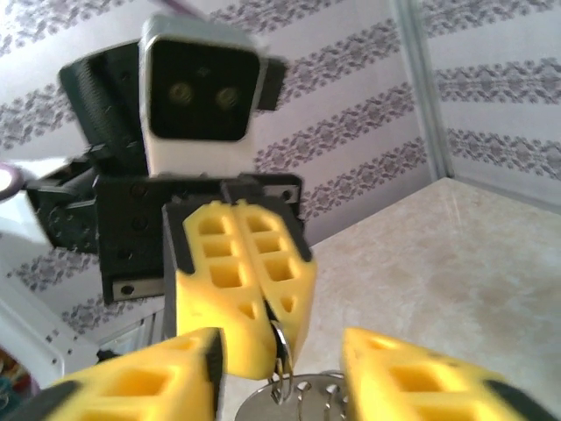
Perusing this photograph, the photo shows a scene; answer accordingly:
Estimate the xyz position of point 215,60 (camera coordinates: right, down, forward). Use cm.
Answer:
(-2.4, -5.6, 12.4)

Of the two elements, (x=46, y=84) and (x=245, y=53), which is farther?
(x=46, y=84)

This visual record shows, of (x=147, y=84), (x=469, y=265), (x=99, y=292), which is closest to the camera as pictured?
(x=147, y=84)

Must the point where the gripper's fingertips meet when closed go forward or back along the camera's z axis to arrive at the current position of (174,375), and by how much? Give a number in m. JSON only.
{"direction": "back", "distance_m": 0.026}

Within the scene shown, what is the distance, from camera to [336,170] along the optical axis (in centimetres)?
79.6

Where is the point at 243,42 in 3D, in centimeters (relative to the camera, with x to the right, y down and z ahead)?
(-1.4, -6.3, 12.7)

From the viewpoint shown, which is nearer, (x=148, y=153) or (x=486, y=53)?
(x=148, y=153)

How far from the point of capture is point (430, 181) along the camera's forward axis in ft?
2.837

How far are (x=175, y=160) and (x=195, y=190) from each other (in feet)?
0.052

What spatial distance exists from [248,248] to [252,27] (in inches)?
25.55

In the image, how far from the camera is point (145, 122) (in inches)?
5.31

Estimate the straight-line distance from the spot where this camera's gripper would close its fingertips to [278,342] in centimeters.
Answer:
0.8

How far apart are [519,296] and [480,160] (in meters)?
0.367

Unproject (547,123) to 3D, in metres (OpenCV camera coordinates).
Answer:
(0.429, -0.146, 0.549)

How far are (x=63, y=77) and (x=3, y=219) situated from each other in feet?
0.458

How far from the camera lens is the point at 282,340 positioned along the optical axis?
0.101 metres

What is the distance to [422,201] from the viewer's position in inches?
29.82

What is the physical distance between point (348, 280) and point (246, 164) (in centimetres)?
50.0

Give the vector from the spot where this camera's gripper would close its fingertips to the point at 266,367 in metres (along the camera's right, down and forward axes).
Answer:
(-0.005, 0.010, 0.008)

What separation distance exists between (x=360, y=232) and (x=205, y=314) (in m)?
0.673

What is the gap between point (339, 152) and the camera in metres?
0.783

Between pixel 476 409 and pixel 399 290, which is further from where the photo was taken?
pixel 399 290

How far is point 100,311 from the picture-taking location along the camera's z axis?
0.761 metres

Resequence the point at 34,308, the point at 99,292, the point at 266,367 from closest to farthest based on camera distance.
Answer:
the point at 266,367, the point at 34,308, the point at 99,292

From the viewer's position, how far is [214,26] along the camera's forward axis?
0.130 meters

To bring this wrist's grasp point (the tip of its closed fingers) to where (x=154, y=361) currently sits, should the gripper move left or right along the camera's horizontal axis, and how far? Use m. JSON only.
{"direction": "left", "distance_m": 0.027}

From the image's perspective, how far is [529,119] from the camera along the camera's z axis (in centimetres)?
57.5
